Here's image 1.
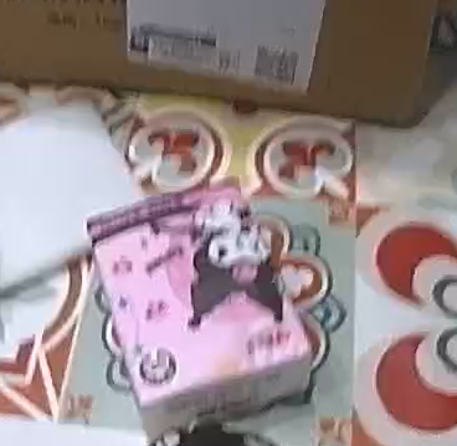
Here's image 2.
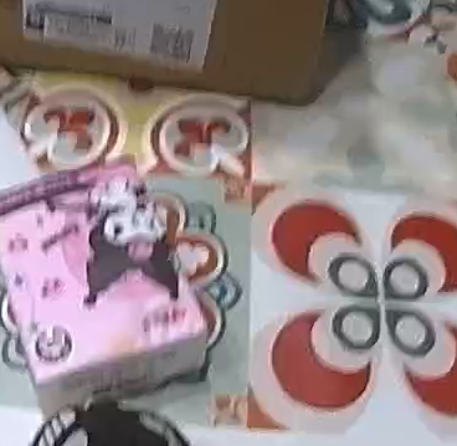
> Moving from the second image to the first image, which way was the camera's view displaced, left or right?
Left
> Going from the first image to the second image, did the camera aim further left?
No
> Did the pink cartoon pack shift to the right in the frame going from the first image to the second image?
No
